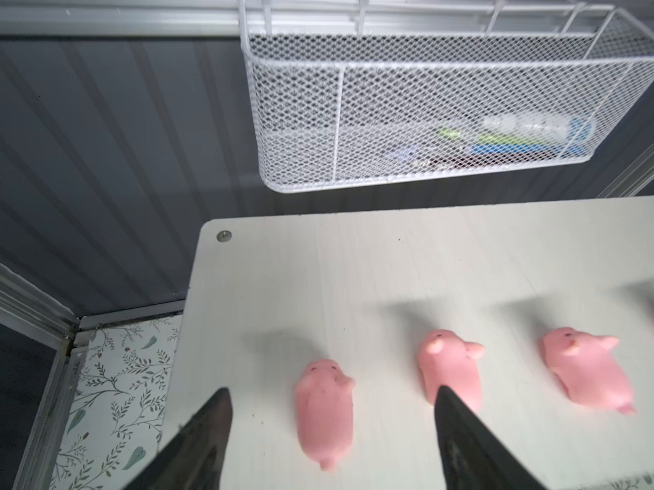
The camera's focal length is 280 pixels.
What is the depth gap between the gripper fingertips and the small pink plastic pig figurine at pixel (322,388), along the approach direction only in cm? -> 3.6 cm
Left/right offset of the small pink plastic pig figurine at pixel (322,388) with respect to the end effector in cm? -> left 0.4 cm
